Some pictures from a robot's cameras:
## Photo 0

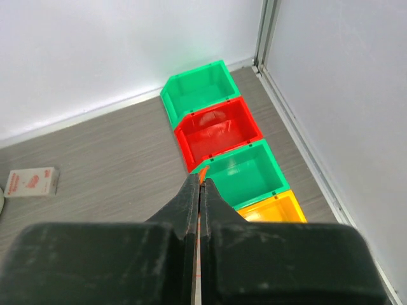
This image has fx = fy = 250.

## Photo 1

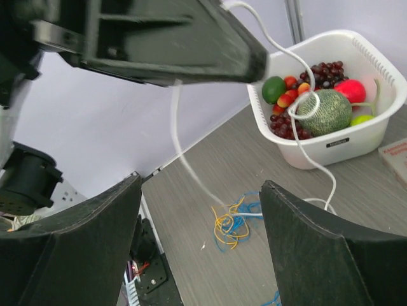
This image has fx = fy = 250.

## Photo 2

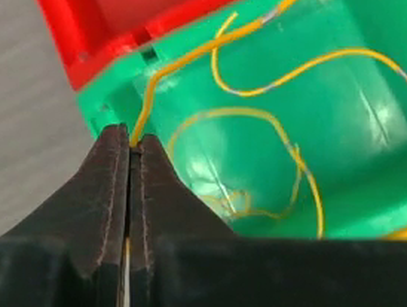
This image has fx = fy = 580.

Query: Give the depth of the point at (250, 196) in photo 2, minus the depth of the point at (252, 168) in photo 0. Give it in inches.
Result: -9.8 inches.
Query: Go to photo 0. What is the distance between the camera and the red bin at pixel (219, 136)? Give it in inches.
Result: 24.9 inches.
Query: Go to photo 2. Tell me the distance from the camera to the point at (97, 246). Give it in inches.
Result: 3.1 inches.
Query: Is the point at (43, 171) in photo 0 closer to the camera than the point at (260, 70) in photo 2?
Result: No.
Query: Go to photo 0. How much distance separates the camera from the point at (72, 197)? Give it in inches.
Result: 23.5 inches.
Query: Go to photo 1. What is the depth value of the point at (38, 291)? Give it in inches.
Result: 2.5 inches.
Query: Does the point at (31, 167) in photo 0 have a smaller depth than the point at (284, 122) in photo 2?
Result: No.
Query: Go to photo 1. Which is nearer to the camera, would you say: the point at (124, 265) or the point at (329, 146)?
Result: The point at (124, 265).
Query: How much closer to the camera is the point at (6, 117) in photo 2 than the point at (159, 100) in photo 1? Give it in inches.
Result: 16.1 inches.
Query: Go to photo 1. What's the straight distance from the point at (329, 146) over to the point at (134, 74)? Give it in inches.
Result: 19.1 inches.
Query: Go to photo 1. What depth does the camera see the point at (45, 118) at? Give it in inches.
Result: 26.1 inches.
